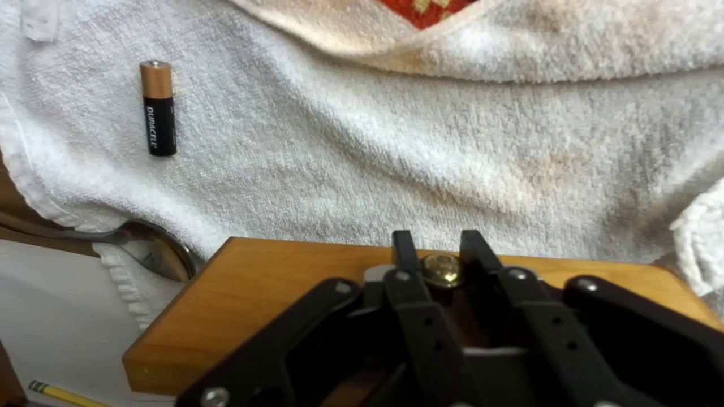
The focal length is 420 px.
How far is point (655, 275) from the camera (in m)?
0.16
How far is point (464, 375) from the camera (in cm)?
7.8
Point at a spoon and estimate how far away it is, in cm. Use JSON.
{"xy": [160, 254], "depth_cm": 26.7}
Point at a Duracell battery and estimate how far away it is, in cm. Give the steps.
Pixel: (159, 113)
Edge pixels: (154, 60), (163, 157)
Apparent size = √((163 − 154)² + (157 − 60)²) = 97 px
Physical size ≈ 5.1 cm
Distance = focal length × physical size / apparent size = 420 × 5.1 / 97 = 22.1 cm
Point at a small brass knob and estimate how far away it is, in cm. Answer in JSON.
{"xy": [442, 271], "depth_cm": 14.5}
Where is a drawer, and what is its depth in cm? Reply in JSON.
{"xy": [243, 299], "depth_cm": 15.9}
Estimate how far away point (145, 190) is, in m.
0.25
